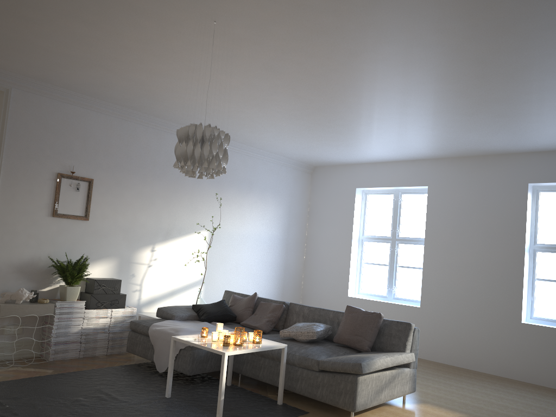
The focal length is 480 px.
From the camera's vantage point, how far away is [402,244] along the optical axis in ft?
23.9

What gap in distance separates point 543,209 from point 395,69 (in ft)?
11.5

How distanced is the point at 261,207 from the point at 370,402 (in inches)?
157

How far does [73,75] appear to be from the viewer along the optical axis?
4600 mm

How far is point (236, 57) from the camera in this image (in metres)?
3.81

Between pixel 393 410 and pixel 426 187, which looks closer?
pixel 393 410

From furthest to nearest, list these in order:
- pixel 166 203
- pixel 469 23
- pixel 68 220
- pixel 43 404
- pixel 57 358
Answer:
pixel 166 203 → pixel 68 220 → pixel 57 358 → pixel 43 404 → pixel 469 23

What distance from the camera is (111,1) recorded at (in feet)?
10.1

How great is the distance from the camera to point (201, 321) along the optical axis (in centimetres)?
538

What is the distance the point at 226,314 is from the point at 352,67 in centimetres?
299

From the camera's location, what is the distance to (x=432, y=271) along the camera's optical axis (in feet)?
21.9

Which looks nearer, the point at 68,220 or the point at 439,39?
the point at 439,39

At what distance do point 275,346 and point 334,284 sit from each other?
3.82 metres

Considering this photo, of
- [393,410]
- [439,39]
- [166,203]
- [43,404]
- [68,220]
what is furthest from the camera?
[166,203]

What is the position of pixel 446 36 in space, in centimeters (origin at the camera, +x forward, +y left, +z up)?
(316, -111, 118)

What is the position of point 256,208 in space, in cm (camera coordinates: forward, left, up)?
(731, 33, 11)

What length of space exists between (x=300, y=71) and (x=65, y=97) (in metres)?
2.68

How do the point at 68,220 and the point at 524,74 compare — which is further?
the point at 68,220

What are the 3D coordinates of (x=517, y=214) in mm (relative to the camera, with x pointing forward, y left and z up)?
(6011, -2993, 17)

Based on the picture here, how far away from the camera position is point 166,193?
6109 millimetres

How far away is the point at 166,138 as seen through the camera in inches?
240

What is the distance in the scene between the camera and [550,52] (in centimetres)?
326

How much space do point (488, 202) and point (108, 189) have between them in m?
4.74
